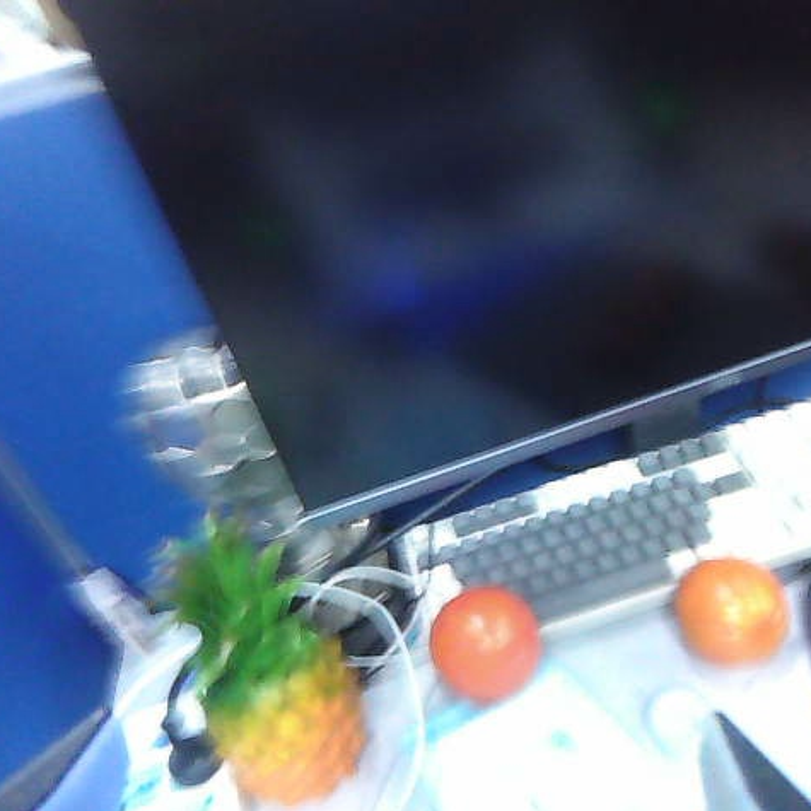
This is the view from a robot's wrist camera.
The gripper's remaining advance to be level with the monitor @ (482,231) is 36.4 cm.
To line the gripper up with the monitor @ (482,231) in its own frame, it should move 0.5 cm to the right and 4.2 cm down.
